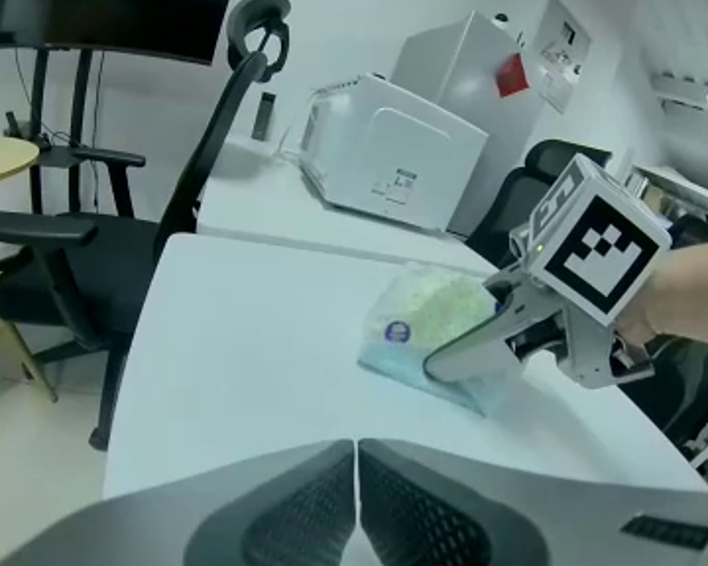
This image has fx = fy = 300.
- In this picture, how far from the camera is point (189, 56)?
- approx. 102.4 centimeters
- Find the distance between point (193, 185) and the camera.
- approx. 62.9 centimeters
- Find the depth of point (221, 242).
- approx. 40.5 centimeters
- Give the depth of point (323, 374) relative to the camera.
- approx. 26.5 centimeters
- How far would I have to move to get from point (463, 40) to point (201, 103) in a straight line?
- approx. 149.9 centimeters
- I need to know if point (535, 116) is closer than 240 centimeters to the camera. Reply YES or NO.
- YES
